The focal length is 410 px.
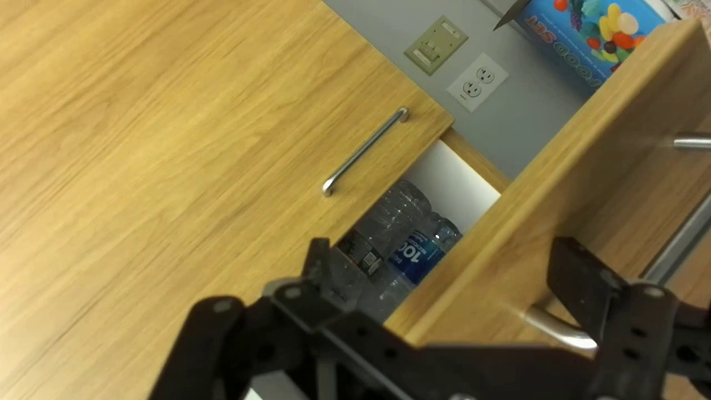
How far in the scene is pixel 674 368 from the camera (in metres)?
0.114

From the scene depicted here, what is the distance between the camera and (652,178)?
0.165m

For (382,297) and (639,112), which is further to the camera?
(382,297)

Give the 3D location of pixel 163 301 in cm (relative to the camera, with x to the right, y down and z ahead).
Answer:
(-16.5, 8.6, 34.7)

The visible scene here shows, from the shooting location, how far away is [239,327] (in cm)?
10.4

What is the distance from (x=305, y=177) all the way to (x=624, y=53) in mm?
515

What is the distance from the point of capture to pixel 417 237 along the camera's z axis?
58.5cm

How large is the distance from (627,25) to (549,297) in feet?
1.813

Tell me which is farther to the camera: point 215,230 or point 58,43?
point 58,43

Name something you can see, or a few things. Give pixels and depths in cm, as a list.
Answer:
- door (499,267): 14.6 cm
- metal handle (364,153): 34.8 cm

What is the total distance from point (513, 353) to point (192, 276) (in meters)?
0.315

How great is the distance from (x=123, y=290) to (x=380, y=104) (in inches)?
11.08

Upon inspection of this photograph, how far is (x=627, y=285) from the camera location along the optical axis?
12.0cm

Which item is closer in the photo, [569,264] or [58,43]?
[569,264]

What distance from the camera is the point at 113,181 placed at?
0.369 m

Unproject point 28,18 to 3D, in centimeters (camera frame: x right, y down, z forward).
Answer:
(-32.1, -17.8, 39.9)

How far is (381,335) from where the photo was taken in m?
0.091

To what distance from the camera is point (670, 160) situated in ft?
0.545
